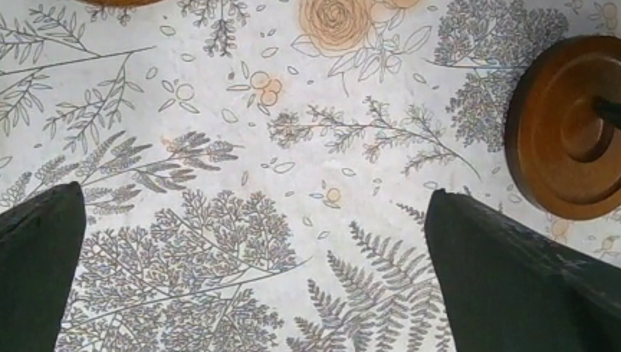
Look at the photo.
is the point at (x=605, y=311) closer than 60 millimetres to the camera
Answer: No.
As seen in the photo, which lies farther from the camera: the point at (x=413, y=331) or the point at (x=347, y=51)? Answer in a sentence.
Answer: Looking at the point at (x=413, y=331) and the point at (x=347, y=51), the one further back is the point at (x=413, y=331).
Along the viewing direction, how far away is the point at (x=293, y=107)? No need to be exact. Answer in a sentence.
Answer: The point at (x=293, y=107) appears at a camera distance of 305 millimetres.
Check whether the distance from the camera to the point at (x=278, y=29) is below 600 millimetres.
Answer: Yes.
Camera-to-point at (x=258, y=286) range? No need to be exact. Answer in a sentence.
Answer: The point at (x=258, y=286) appears at a camera distance of 318 millimetres.
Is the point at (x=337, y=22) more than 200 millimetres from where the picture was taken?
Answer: Yes.
